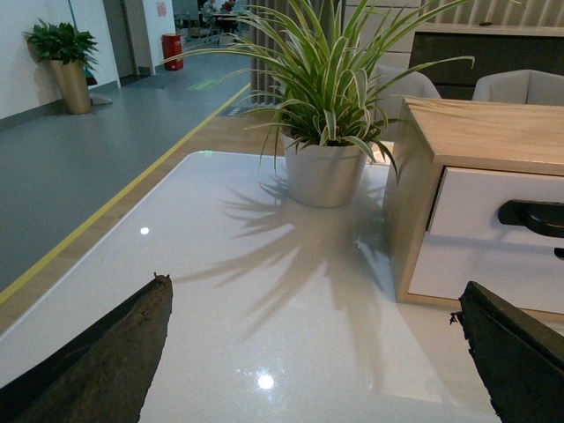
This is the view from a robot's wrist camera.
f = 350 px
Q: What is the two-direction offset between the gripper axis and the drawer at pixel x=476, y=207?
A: Right: 7.6 in and down: 4.0 in
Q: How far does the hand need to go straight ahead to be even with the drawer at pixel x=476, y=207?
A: Roughly 9.4 in
